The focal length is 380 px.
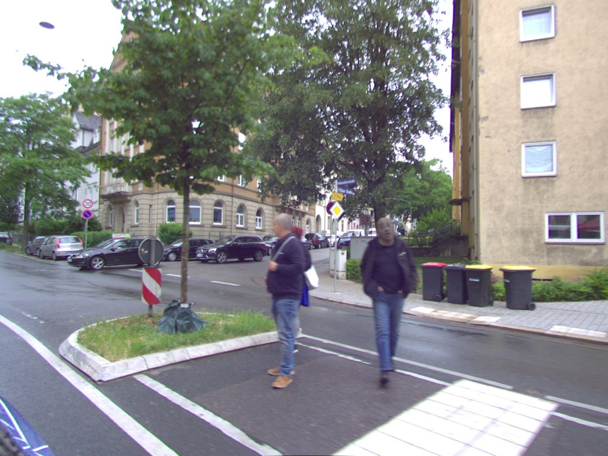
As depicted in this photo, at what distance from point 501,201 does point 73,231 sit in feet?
118

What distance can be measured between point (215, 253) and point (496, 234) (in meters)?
14.3

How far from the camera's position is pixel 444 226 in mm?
27721

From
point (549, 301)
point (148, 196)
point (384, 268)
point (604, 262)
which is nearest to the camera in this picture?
point (384, 268)

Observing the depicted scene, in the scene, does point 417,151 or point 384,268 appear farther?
point 417,151

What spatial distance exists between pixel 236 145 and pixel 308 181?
10706mm

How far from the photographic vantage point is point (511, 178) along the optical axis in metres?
15.3

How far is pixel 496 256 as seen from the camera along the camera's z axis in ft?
50.1

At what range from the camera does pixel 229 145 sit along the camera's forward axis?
5241 mm

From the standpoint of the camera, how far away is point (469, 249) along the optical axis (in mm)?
22152

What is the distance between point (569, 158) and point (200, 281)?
49.2 ft

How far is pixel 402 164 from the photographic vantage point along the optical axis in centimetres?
1611

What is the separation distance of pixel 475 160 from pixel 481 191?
10.9ft

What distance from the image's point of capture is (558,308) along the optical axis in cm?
968

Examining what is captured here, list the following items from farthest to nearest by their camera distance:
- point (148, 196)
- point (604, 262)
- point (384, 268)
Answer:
point (148, 196) → point (604, 262) → point (384, 268)

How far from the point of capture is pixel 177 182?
587cm

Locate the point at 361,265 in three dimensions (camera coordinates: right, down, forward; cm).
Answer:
(66, 42, 439)

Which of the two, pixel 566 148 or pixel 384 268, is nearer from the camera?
pixel 384 268

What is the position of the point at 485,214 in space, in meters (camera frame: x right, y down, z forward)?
(7.49, -0.53, 15.57)

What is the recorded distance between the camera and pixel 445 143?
15.8m

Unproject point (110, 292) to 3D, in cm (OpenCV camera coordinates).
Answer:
(-561, 180, 1107)

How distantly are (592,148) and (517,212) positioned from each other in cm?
349

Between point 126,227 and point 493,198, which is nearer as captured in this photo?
point 493,198
